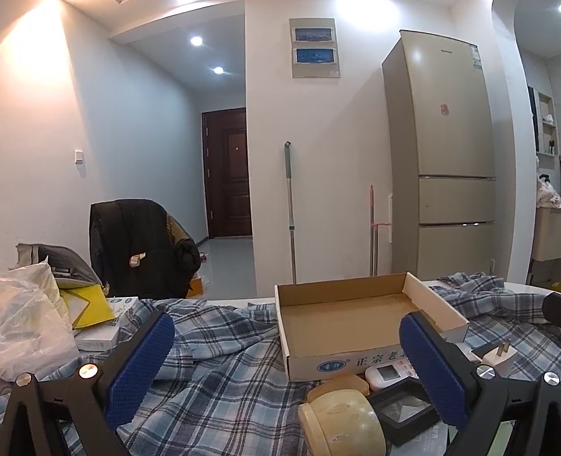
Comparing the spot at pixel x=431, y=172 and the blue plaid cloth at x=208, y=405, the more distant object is the spot at pixel x=431, y=172.
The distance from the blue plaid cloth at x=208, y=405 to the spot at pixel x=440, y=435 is 0.2 m.
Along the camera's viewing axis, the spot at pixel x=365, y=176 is 1.7 m out.
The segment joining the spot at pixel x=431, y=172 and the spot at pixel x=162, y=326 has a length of 1.4 m.
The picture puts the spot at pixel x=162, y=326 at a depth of 0.1 m.
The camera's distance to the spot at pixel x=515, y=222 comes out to 1.2 m.
